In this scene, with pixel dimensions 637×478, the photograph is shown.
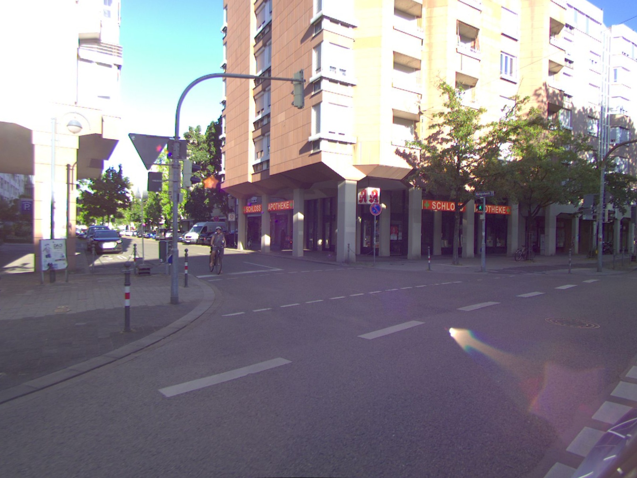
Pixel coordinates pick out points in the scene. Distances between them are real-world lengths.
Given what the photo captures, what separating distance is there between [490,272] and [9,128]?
1920 cm

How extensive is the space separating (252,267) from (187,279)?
4.57m

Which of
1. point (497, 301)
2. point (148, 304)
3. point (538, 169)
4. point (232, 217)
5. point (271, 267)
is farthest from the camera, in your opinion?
point (232, 217)

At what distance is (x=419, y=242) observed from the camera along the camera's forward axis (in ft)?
77.4

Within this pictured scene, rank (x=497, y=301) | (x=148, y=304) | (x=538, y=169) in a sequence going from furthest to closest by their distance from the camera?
(x=538, y=169), (x=497, y=301), (x=148, y=304)

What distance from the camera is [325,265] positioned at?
61.1 feet

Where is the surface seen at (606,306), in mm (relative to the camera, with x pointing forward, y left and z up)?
(8404, -5917, -1330)

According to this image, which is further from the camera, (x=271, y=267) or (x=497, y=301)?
(x=271, y=267)

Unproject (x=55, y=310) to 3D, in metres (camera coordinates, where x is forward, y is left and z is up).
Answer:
(7.13, 4.86, -1.27)

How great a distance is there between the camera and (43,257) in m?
11.2

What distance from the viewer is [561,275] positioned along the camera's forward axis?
51.1 ft

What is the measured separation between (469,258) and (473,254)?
17.7 ft

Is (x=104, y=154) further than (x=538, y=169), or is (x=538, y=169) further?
(x=538, y=169)

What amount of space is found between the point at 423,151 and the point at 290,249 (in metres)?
12.6

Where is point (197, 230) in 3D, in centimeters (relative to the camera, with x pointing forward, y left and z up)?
(4584, 1422, 100)

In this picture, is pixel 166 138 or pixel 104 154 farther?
pixel 104 154

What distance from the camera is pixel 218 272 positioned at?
47.2ft

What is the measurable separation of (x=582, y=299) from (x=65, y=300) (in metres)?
11.4

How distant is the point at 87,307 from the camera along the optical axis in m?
7.46

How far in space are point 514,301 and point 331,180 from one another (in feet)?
59.1

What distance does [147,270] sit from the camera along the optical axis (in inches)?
614

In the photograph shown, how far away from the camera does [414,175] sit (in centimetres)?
2039

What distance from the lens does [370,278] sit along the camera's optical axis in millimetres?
13018
